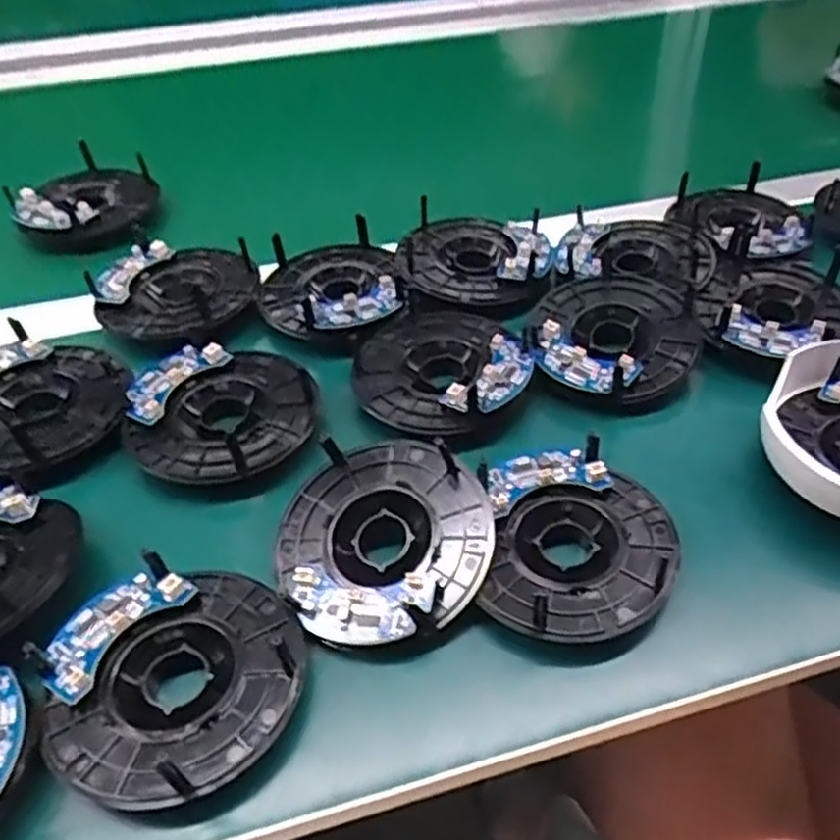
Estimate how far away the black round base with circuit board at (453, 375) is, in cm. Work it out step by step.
Edges: (351, 375), (532, 375)
Physical span ≈ 10.4 cm
Span in pixels = 532 − 351 = 181 px
Focal length ≈ 750 px
Depth = focal length × physical span ÷ span in pixels = 750 × 10.4 ÷ 181 = 43.1 cm
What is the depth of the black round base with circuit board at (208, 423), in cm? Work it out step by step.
Edges: (124, 417), (318, 417)
Physical span ≈ 10.5 cm
Span in pixels = 318 − 124 = 194 px
Depth = focal length × physical span ÷ span in pixels = 750 × 10.5 ÷ 194 = 40.6 cm
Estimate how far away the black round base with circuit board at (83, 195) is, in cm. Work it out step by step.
Edges: (22, 233), (144, 158)
Physical span ≈ 10.8 cm
Span in pixels = √((144 − 22)² + (233 − 158)²) = 143 px
Depth = focal length × physical span ÷ span in pixels = 750 × 10.8 ÷ 143 = 56.6 cm
